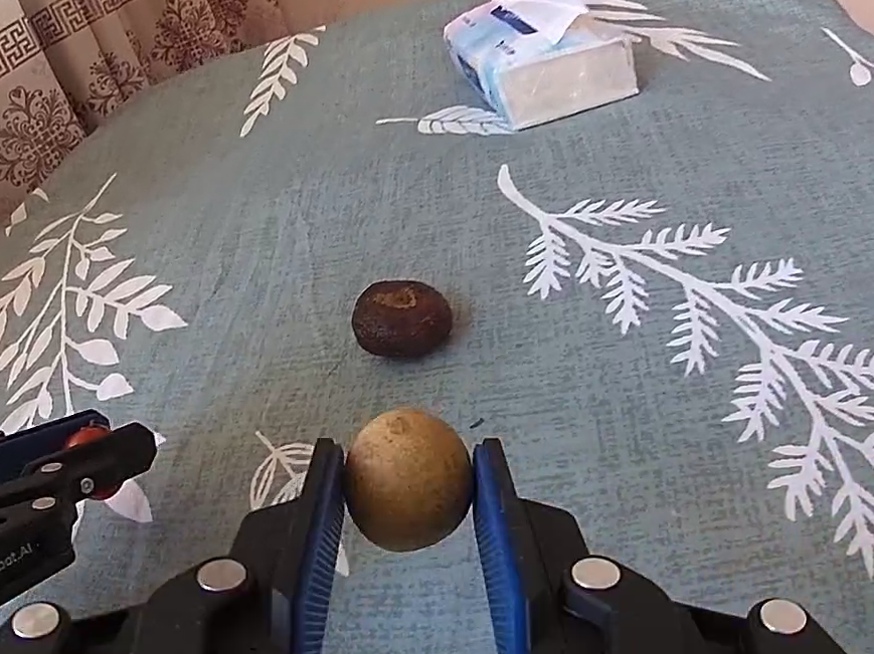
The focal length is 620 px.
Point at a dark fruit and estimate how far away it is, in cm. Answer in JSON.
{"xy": [400, 319], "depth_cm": 24.6}
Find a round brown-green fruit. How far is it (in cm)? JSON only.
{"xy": [406, 473], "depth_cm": 11.1}
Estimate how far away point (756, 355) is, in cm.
20.3
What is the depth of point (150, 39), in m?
0.830
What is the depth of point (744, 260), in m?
0.239
